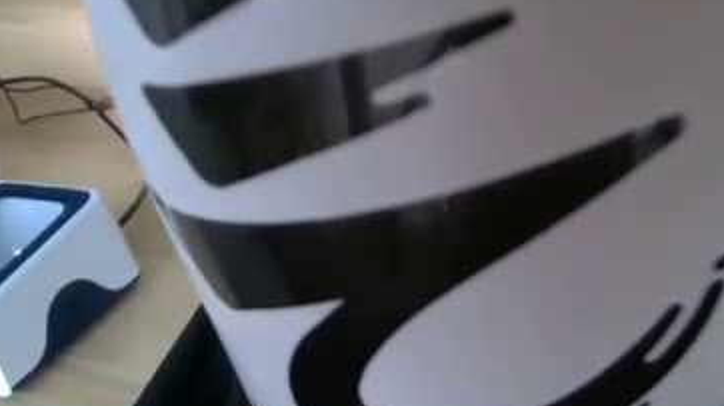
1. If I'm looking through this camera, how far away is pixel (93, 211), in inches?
~15.4 inches
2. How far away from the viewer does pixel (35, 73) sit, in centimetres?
~80.0 centimetres
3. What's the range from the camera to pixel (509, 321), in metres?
~0.052 metres
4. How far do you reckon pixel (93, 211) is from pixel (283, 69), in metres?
~0.377 metres
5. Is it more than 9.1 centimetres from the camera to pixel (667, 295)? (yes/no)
No
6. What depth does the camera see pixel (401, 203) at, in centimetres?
~4.7 centimetres
